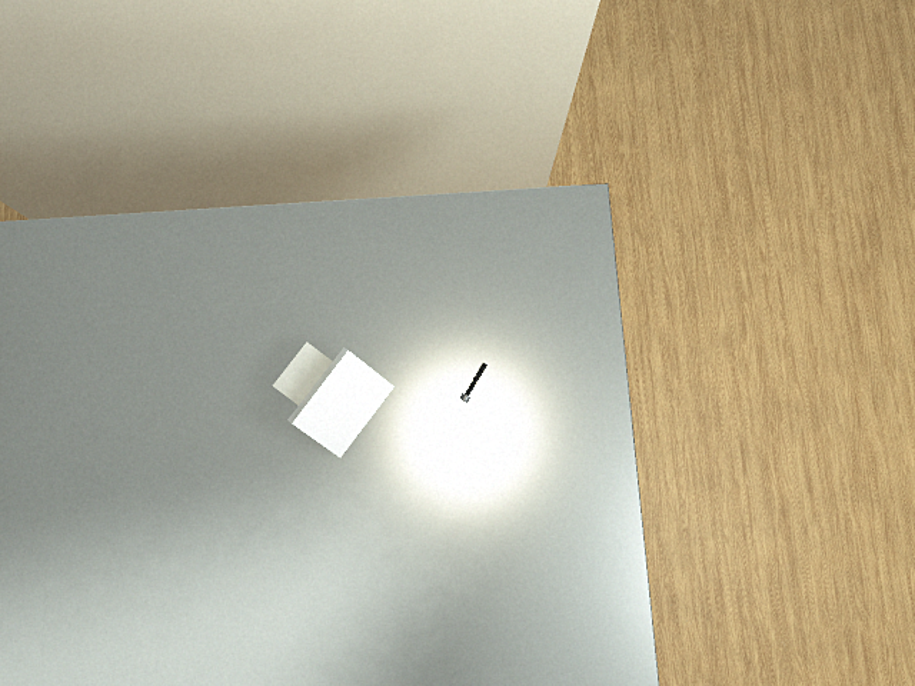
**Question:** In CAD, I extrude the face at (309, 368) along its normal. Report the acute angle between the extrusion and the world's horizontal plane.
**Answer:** 90°

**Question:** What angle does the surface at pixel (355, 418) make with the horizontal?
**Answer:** 32°

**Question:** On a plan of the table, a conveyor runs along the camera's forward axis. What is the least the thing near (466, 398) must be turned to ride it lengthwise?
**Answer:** 31°

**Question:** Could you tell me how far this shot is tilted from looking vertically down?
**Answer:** 10°

